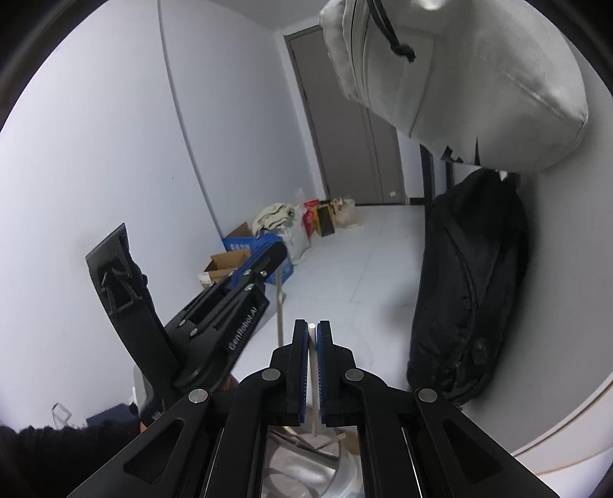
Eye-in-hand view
Depth-wise, of the spot at (352, 215) and the spot at (132, 192), the nearer is the spot at (132, 192).
Of the spot at (380, 203) and the spot at (256, 396), the lower depth value goes to the spot at (256, 396).
Comparing how far the spot at (183, 245) and the spot at (342, 192) are from the camera, the farther is the spot at (342, 192).
Taking depth into account, the spot at (342, 192) and the spot at (183, 245) are 1.75 meters apart.
The Euclidean distance from the spot at (358, 215) to the spot at (132, 192) measures 1.66 meters.
